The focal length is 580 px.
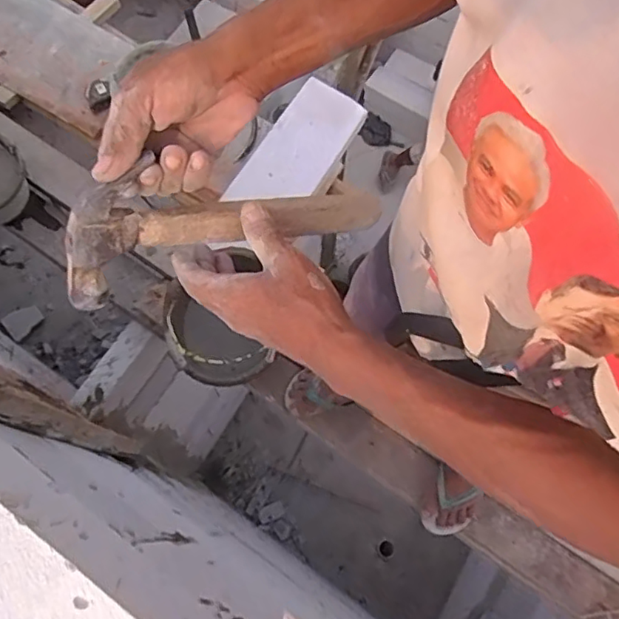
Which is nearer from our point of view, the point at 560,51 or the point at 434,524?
the point at 560,51

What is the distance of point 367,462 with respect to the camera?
135.9cm

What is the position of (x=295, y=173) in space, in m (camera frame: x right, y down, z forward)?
(-0.038, -0.369, 1.517)

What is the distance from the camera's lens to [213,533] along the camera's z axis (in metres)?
1.314

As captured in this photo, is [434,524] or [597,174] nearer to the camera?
[597,174]

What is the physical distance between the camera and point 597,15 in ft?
0.635

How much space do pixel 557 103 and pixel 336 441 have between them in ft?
3.937

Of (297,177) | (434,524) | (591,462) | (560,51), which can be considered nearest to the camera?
(560,51)

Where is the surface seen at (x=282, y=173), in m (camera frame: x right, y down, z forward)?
(-0.071, -0.365, 1.501)

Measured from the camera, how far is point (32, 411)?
0.804 m

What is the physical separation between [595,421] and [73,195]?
1.509 m

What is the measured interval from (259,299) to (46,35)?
164.2 centimetres

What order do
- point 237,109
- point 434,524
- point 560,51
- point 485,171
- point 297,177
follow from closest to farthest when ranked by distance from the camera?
point 560,51
point 485,171
point 237,109
point 434,524
point 297,177

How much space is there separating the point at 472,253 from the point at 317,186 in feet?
4.323

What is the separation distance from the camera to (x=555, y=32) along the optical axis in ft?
0.689

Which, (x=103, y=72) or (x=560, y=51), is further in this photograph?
(x=103, y=72)

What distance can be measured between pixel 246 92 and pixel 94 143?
4.352ft

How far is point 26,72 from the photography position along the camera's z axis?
1.622 metres

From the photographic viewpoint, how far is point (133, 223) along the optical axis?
0.429 metres

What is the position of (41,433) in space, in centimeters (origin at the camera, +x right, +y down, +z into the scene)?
(-39.6, 17.8, 86.2)

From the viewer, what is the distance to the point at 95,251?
0.422 m

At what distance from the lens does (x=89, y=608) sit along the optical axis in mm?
445

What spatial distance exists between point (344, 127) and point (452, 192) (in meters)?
1.279
